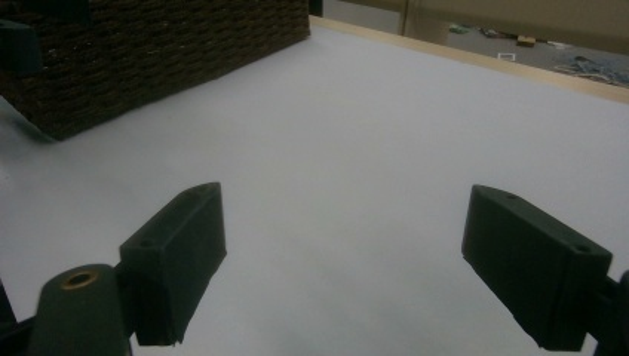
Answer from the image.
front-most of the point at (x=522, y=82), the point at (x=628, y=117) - the point at (x=628, y=117)
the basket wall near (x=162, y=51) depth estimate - 0.36 m
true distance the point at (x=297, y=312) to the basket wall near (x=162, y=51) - 0.32 m
